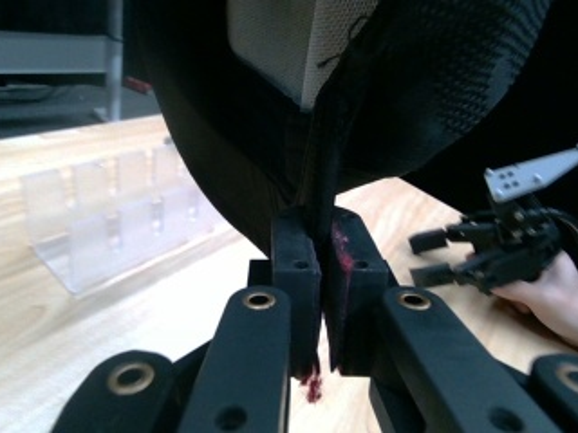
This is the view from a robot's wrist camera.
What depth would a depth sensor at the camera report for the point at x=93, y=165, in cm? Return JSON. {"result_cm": 31.7}
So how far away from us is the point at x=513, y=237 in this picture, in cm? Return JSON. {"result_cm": 38.6}
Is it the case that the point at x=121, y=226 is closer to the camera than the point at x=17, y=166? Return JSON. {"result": true}
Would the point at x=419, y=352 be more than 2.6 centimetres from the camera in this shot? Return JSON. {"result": true}
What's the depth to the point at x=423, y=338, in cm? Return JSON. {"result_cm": 6.3}
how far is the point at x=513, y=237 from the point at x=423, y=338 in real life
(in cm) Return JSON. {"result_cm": 37.8}
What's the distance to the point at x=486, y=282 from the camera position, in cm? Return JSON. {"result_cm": 37.1}
